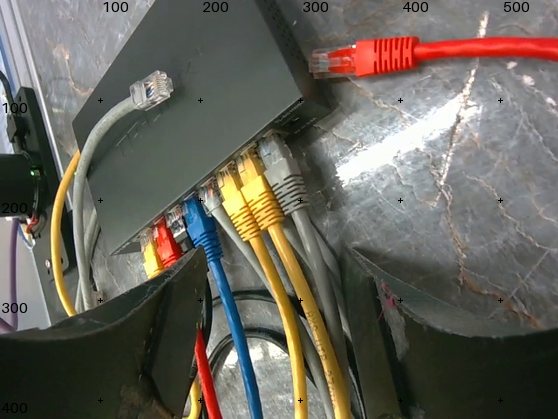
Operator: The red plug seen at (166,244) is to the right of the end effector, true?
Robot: No
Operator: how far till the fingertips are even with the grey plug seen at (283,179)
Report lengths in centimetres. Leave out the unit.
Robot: 2.3
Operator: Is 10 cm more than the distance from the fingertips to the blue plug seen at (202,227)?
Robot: Yes
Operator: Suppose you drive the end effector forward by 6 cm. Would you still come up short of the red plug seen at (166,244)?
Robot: No
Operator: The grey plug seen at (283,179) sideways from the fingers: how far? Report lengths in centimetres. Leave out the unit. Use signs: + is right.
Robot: 0.5
